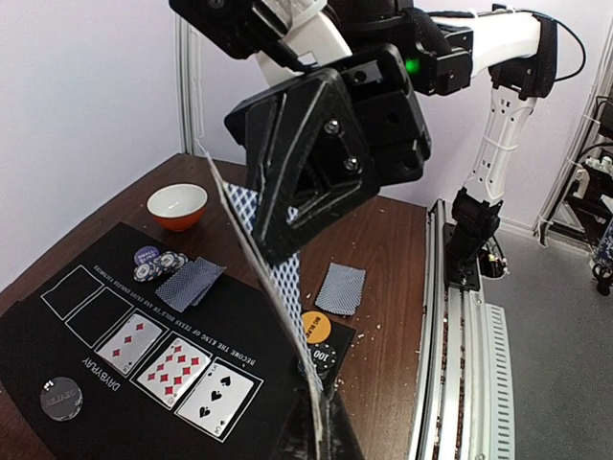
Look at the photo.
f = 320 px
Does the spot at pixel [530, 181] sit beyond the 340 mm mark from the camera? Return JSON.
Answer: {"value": true}
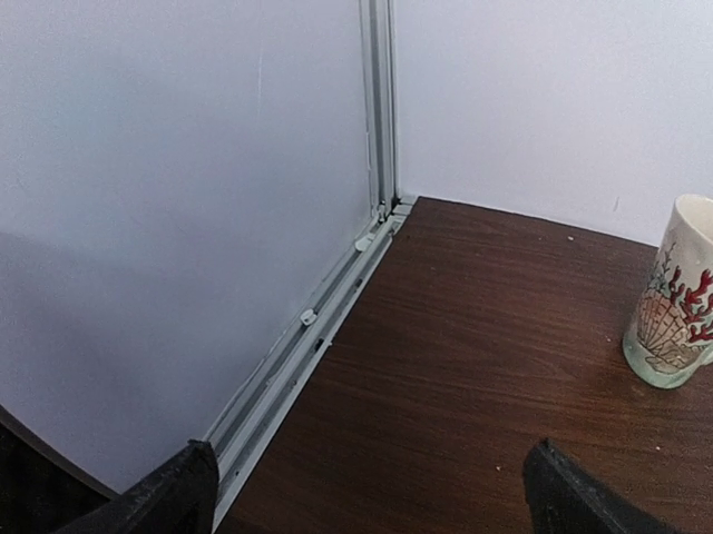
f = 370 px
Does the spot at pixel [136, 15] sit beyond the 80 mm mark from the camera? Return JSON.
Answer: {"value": true}
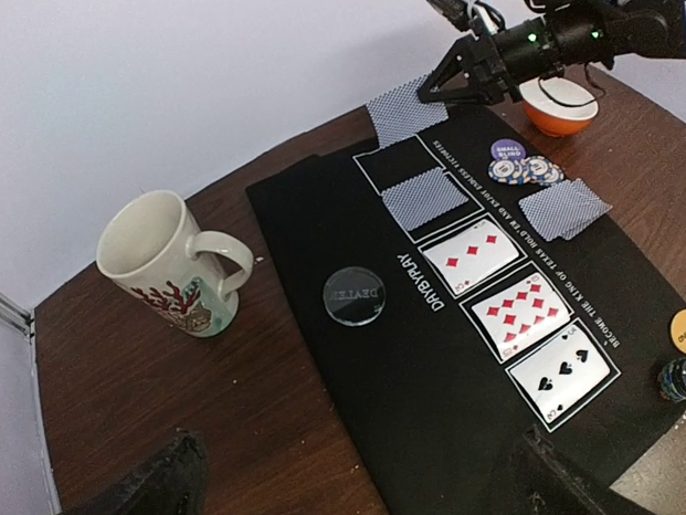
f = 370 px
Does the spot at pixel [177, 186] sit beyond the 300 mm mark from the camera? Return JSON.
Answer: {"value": true}
